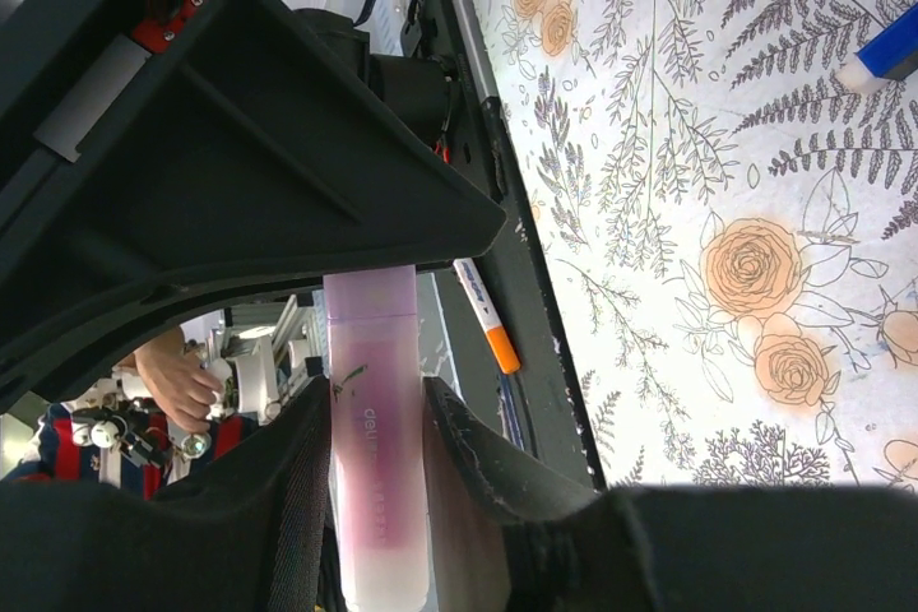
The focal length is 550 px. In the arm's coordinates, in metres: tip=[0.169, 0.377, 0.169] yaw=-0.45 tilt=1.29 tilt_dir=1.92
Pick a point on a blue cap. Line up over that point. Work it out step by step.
Blue cap: at (890, 49)
Spot straight below the gripper: (776, 336)
Gap right in the image ~ 0.032 m
Gap up in the image ~ 0.092 m
Image right, in the arm's axes = (cos(yaw), sin(yaw)) = (cos(-0.45), sin(-0.45)) = (0.900, -0.435)
Image up, in the arm's axes = (-sin(yaw), cos(yaw)) = (0.435, 0.900)
Move = gap right * image right + gap up * image up = 0.032 * (0.900, -0.435) + 0.092 * (0.435, 0.900) = (0.069, 0.069) m
Target = tip + move = (0.169, 0.377) + (0.069, 0.069) = (0.238, 0.446) m
Length of the move = sqrt(0.069**2 + 0.069**2) = 0.098 m
Already lined up (within 0.02 m)? 0.098 >= 0.02, so no
